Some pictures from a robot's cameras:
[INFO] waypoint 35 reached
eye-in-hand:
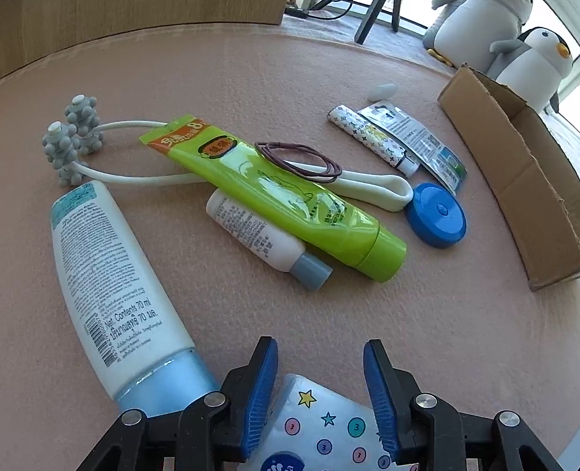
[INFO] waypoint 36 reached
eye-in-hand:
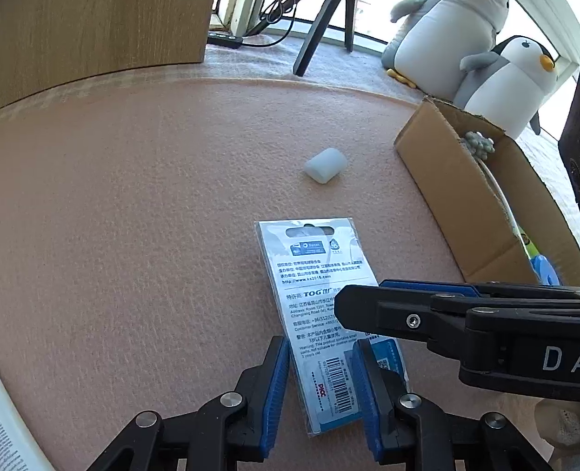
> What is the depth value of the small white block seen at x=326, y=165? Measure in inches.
8.0
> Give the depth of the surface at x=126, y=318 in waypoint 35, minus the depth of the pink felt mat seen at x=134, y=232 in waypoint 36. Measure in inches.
-2.2
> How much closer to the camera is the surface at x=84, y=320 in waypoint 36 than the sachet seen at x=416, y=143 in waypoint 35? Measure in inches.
4.0
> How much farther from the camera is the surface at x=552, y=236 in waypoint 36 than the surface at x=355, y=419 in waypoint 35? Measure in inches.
5.2
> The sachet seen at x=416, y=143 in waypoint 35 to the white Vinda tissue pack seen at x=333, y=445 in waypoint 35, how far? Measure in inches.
8.9
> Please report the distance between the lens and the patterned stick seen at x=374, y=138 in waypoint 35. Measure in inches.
8.0
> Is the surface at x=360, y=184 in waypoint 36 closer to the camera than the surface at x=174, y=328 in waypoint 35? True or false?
false
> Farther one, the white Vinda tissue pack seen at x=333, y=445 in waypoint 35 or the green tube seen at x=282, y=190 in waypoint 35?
green tube
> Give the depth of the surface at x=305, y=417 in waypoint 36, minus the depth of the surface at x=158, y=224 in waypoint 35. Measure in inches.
-1.4
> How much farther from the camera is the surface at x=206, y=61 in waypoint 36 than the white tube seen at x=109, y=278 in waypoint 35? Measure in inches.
7.0
